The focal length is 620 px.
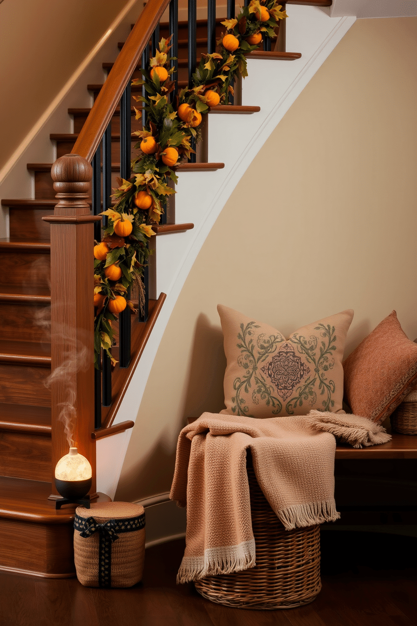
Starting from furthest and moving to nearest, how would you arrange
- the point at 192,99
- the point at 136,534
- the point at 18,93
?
1. the point at 18,93
2. the point at 192,99
3. the point at 136,534

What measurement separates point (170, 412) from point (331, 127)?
1411mm

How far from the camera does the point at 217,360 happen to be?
8.86 ft

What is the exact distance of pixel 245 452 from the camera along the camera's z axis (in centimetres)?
196

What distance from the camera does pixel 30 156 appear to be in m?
3.46

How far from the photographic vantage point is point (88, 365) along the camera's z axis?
2.09 m

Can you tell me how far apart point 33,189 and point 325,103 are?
170 centimetres

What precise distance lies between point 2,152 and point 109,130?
136 cm

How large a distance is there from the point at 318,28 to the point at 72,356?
1740 millimetres

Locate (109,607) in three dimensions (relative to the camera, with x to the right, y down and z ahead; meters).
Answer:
(-0.31, 0.91, 1.93)

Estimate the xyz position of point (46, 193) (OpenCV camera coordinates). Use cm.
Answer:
(-91, -67, 347)

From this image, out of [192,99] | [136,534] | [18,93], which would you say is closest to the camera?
[136,534]

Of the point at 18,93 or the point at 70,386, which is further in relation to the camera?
the point at 18,93

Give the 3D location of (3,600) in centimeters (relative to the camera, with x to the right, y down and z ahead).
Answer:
(-63, 89, 192)

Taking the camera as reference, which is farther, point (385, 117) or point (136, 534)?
point (385, 117)

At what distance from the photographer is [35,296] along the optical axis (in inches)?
103

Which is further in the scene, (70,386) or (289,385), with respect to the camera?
(289,385)

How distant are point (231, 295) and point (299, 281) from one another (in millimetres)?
321

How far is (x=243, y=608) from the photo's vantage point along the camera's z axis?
1998 millimetres

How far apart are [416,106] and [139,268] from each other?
1478 mm

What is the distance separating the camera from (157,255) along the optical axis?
7.82 feet

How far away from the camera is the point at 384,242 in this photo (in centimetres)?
279

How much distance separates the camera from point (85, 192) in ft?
6.72
